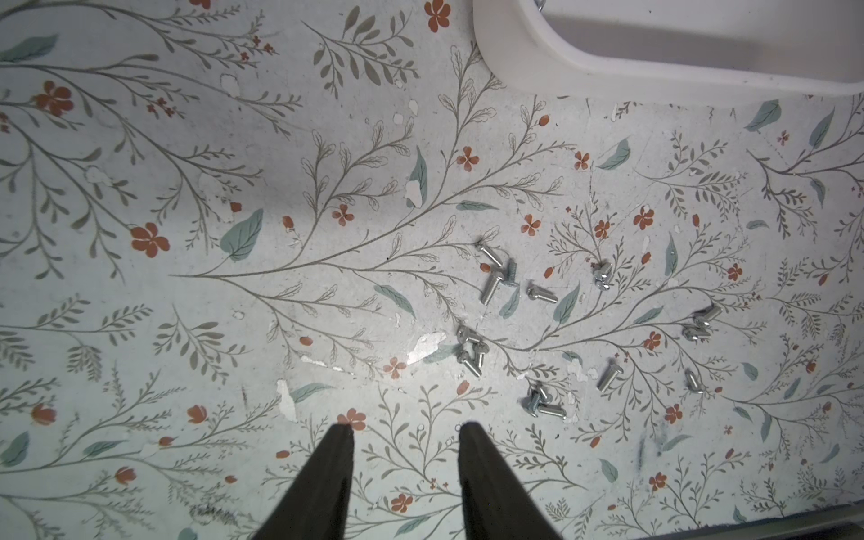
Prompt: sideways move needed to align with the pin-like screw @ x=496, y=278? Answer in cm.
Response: right by 5.7 cm

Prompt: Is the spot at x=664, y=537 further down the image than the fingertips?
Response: yes

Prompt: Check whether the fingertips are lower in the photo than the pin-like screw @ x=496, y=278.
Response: yes

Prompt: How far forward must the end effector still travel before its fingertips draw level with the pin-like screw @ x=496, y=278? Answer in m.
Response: around 0.120 m

